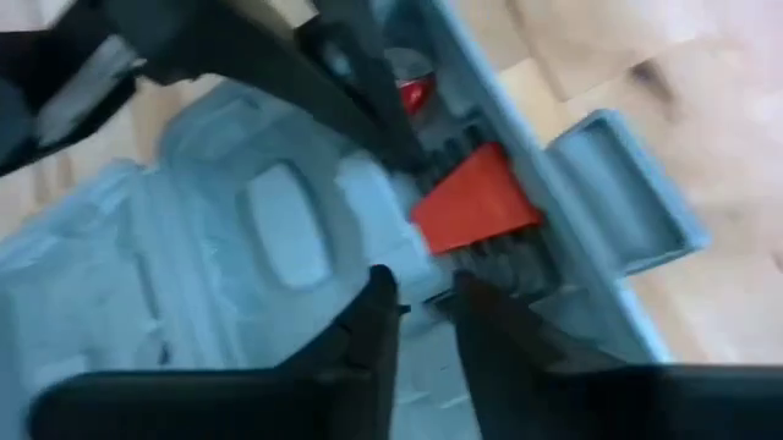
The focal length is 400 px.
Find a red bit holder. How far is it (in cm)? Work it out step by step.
Position in the image: (477, 207)
Edge pixels: (423, 235), (516, 181)
Span in pixels = √((516 - 423)² + (235 - 181)²) = 108 px
Actual span ≈ 3.6 cm
Depth = focal length · actual span / span in pixels = 400 · 3.6 / 108 = 13.3 cm
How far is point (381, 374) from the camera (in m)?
0.067
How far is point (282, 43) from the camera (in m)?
0.123
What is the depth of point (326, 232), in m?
0.161
